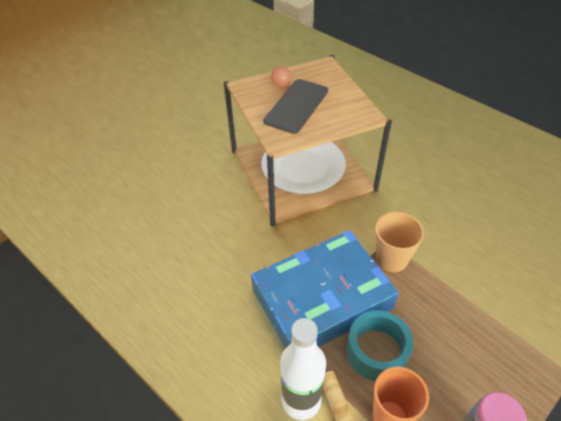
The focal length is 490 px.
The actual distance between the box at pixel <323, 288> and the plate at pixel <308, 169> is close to 33 cm.
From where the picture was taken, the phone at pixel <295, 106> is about 92 cm away.
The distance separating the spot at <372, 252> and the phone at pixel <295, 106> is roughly 31 cm.
